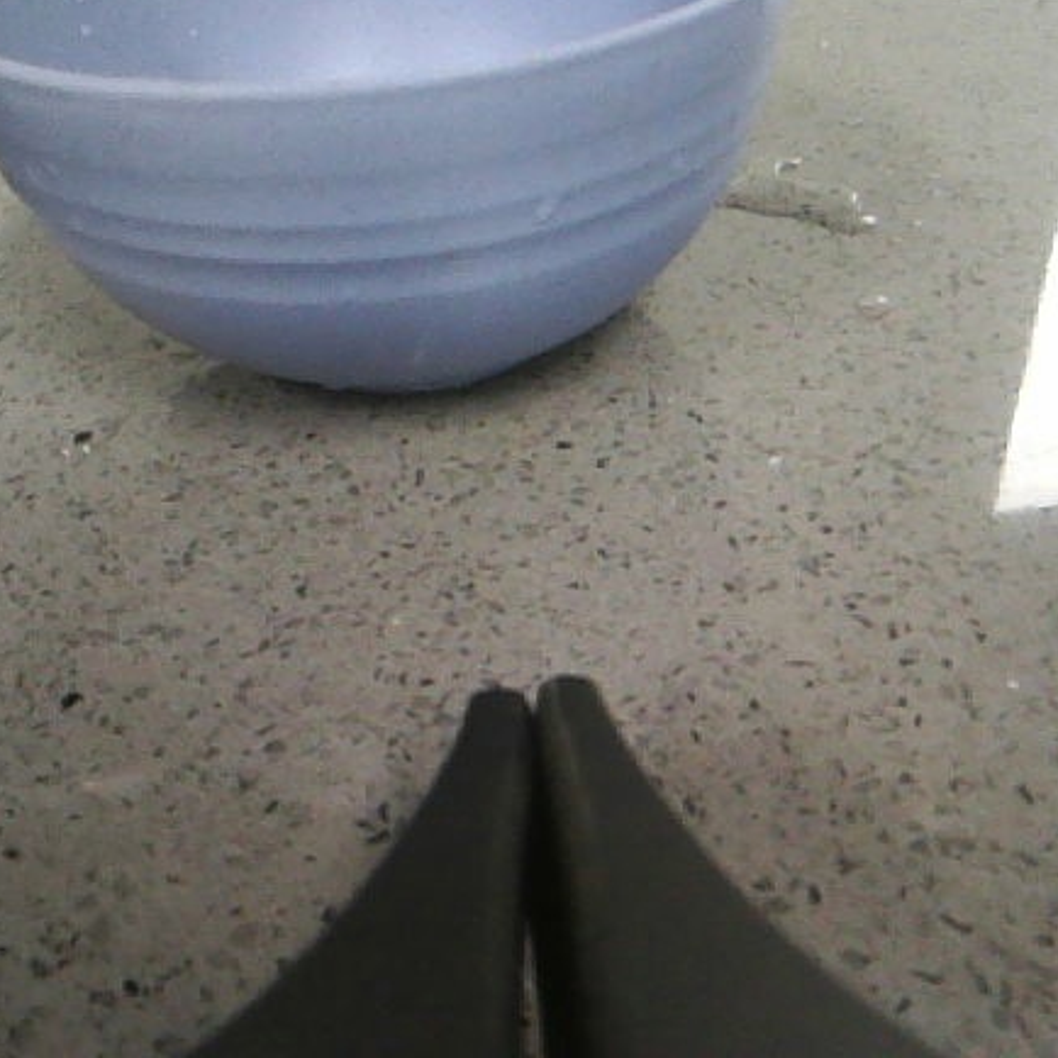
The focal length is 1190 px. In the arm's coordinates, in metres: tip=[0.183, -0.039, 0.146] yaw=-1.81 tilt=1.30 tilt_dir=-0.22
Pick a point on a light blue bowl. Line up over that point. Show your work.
Light blue bowl: at (364, 132)
Spot straight below the gripper: (570, 952)
Gap right in the image ≈ -0.019 m
Gap up in the image ≈ 0.073 m
Image right, in the arm's axes = (cos(yaw), sin(yaw)) = (cos(-1.81), sin(-1.81)) = (-0.237, -0.972)
Image up, in the arm's axes = (-sin(yaw), cos(yaw)) = (0.972, -0.237)
Move = gap right × image right + gap up × image up = -0.019 × (-0.237, -0.972) + 0.073 × (0.972, -0.237) = (0.075, 0.001) m
Target = tip + move = (0.183, -0.039) + (0.075, 0.001) = (0.258, -0.038) m
Distance to move = √(0.075² + 0.001²) = 0.075 m
Lined up to begin with (within 0.02 m)? 0.075 ≥ 0.02, so no
